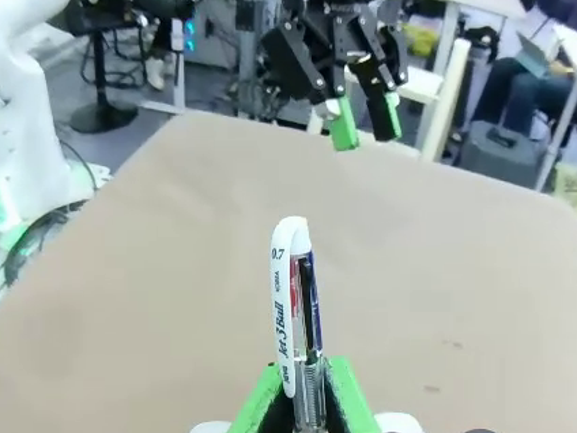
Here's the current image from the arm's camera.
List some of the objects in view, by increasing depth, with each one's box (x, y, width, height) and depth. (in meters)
white chair: [306, 38, 165, 124]; 1.402 m
gray bin: [460, 121, 82, 67]; 1.740 m
laptop: [516, 33, 34, 45]; 2.296 m

